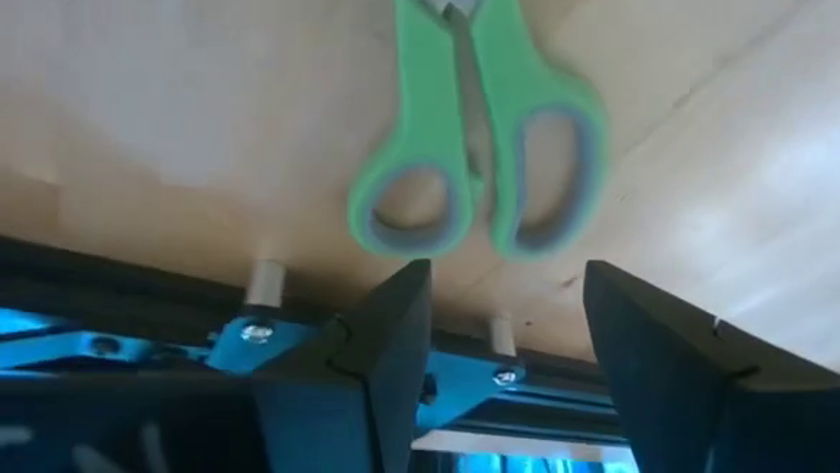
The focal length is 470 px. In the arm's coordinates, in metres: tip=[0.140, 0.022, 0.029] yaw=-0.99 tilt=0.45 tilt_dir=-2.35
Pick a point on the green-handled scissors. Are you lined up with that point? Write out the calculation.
Green-handled scissors: pixel (527, 91)
Where the gripper would land: (479, 172)
Offset right in the image: about 0.012 m
Offset up in the image: about 0.027 m
Image right, in the arm's axes = (cos(yaw), sin(yaw)) = (cos(-0.99), sin(-0.99)) = (0.549, -0.836)
Image up, in the arm's axes = (-sin(yaw), cos(yaw)) = (0.836, 0.549)
Move = offset right * image right + offset up * image up = 0.012 * (0.549, -0.836) + 0.027 * (0.836, 0.549) = (0.029, 0.005) m
New position = tip + move = (0.140, 0.022) + (0.029, 0.005) = (0.169, 0.027) m
Length of the move = sqrt(0.029^2 + 0.005^2) = 0.029 m
Lined up (within 0.02 m)? 0.029 >= 0.02, so no
